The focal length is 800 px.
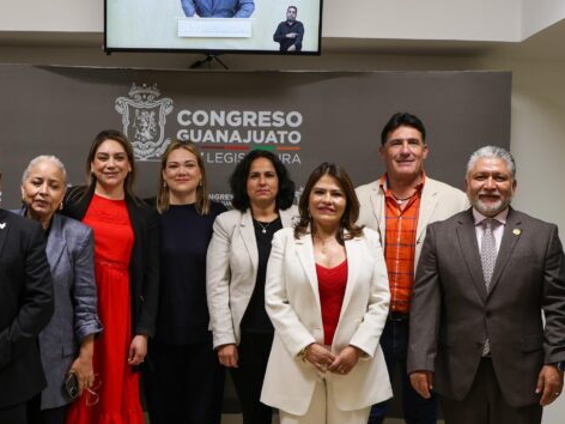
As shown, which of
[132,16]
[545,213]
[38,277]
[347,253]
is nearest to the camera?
[38,277]

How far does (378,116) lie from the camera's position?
4509mm

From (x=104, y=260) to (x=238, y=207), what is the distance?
70 cm

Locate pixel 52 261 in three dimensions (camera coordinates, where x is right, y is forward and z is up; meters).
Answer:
(-0.96, 3.22, -0.21)

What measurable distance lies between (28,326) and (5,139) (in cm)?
170

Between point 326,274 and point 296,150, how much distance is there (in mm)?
1223

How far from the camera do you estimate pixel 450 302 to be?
11.2 feet

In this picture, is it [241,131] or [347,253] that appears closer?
[347,253]

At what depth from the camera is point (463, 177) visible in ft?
14.9

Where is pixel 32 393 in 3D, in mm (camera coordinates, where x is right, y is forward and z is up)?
(-951, 2933, -693)

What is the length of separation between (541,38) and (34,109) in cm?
275

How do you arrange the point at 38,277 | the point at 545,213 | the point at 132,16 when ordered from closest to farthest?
the point at 38,277, the point at 132,16, the point at 545,213

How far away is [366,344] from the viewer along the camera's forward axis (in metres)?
3.33

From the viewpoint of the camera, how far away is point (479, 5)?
14.8 ft

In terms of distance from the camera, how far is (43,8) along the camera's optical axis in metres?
4.22

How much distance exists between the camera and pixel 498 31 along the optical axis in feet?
14.8

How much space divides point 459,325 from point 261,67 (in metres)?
1.99

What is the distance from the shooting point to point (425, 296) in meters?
3.44

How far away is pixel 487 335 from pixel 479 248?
36 centimetres

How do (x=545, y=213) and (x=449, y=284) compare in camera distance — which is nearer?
(x=449, y=284)

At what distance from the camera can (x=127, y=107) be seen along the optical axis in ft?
14.2

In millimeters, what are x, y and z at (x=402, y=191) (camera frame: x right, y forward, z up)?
(561, 3880, 97)

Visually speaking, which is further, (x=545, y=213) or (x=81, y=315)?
(x=545, y=213)
